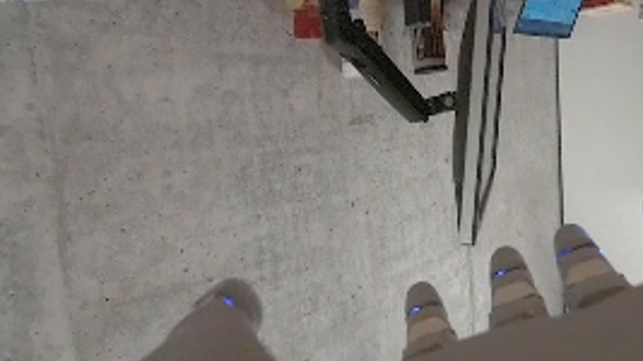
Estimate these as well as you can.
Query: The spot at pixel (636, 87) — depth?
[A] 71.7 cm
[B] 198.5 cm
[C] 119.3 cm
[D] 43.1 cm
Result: [B]
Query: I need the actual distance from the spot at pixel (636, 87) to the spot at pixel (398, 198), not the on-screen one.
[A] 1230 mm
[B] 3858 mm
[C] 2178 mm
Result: [A]
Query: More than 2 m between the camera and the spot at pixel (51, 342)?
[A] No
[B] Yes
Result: [A]
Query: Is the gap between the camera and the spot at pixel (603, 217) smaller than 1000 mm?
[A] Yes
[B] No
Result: [B]
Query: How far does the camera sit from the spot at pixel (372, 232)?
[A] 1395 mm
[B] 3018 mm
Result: [A]
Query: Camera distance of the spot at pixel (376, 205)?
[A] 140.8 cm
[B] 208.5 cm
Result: [A]
